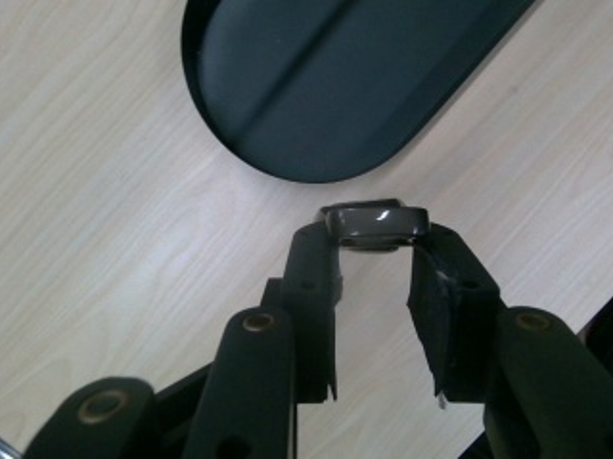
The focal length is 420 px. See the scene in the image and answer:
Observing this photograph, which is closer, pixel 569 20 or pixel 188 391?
pixel 188 391

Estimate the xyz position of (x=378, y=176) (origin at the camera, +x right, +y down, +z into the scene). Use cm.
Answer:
(4.8, -3.5, 27.1)

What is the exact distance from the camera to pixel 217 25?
0.26 metres

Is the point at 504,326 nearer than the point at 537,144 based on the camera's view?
Yes

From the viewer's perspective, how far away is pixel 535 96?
26.3 centimetres

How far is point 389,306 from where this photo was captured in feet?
0.92

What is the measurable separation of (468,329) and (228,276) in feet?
0.73

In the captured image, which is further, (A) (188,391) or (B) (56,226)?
(B) (56,226)

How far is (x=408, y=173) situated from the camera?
270 millimetres

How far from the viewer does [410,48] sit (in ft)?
0.86

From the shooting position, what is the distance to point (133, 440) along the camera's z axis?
0.05 meters

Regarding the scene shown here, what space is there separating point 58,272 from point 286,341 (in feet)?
0.88

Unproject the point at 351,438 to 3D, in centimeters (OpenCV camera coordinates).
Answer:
(3.2, 14.9, 29.2)

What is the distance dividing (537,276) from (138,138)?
11.05 inches

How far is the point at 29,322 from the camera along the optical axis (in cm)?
28.7

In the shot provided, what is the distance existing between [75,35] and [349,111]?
7.00 inches

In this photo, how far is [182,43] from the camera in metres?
0.25

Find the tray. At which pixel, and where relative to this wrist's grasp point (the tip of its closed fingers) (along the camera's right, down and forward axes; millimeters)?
(349, 87), offset (11, -99, 153)
